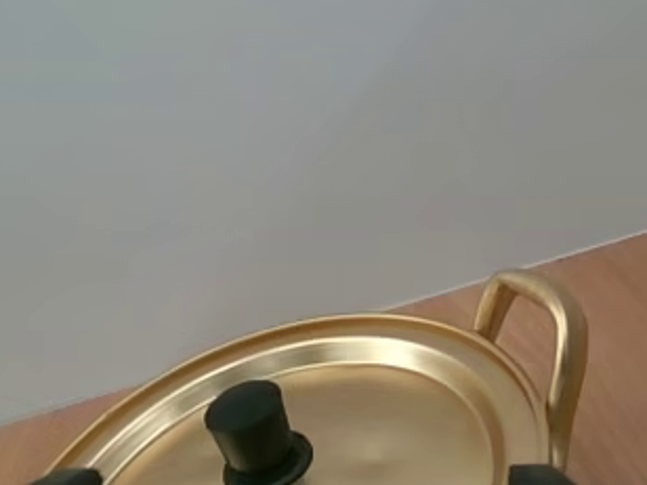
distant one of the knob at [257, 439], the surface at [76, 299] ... the surface at [76, 299]
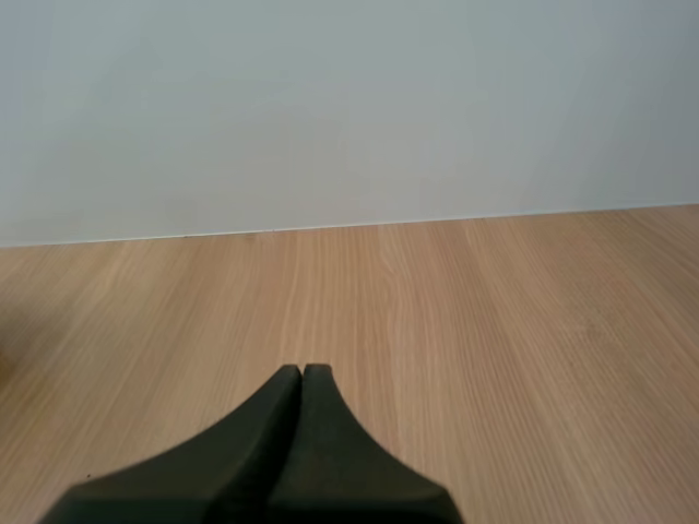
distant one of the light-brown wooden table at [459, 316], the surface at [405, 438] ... the light-brown wooden table at [459, 316]
